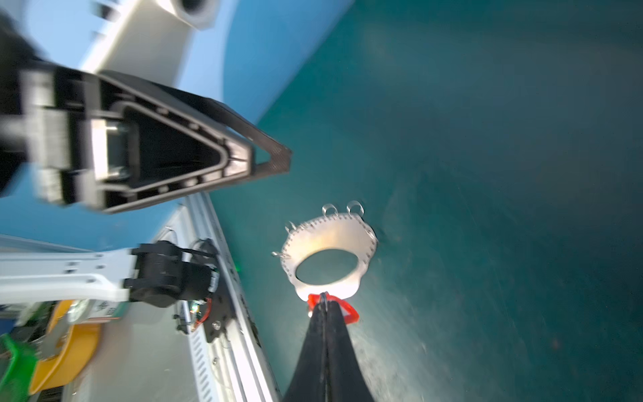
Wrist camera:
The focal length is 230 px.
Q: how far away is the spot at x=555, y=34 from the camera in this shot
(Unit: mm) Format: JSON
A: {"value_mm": 311}
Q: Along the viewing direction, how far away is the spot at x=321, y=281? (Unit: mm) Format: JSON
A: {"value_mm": 345}
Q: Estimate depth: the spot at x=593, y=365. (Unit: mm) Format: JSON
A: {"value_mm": 190}
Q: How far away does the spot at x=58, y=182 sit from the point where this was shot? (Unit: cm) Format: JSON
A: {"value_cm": 10.6}
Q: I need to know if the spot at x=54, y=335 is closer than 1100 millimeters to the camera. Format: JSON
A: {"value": true}
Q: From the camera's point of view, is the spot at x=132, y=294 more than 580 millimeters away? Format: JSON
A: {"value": false}
